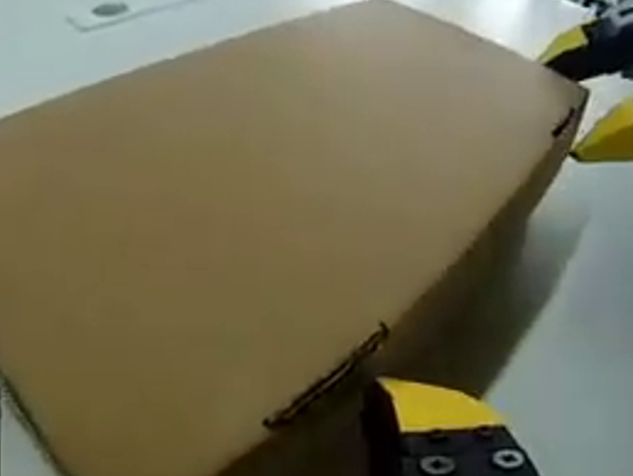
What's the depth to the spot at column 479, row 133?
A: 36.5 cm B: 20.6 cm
B: 20.6 cm
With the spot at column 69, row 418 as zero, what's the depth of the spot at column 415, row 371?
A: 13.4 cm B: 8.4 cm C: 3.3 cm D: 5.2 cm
A: 13.4 cm
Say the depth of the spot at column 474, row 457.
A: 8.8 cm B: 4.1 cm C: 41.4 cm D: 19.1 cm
A: 8.8 cm
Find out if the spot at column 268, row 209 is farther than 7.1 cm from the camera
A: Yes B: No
A: Yes
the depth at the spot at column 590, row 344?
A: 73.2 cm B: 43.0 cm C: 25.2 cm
C: 25.2 cm
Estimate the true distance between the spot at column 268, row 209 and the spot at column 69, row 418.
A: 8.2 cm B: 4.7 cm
A: 8.2 cm
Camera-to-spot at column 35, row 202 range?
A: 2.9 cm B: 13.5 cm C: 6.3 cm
B: 13.5 cm
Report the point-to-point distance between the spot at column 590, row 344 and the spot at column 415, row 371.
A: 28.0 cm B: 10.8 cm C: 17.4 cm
B: 10.8 cm
